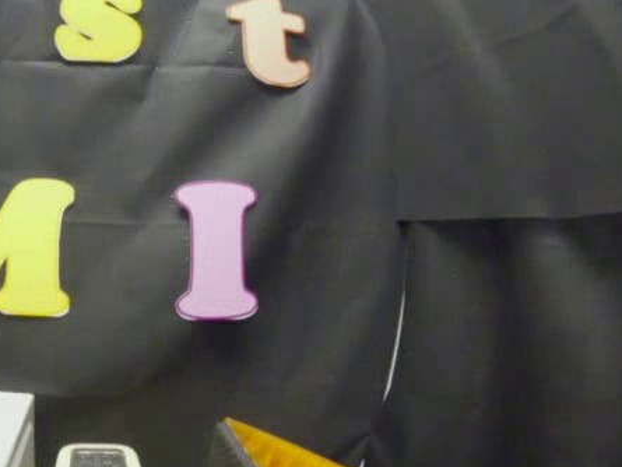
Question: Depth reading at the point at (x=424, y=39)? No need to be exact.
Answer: 98 cm.

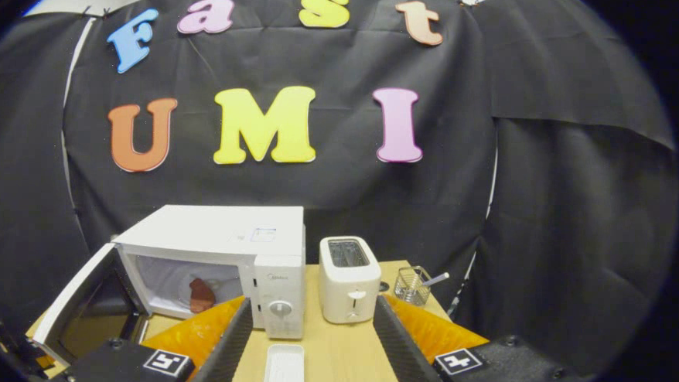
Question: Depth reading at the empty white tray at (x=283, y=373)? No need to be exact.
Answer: 34 cm.

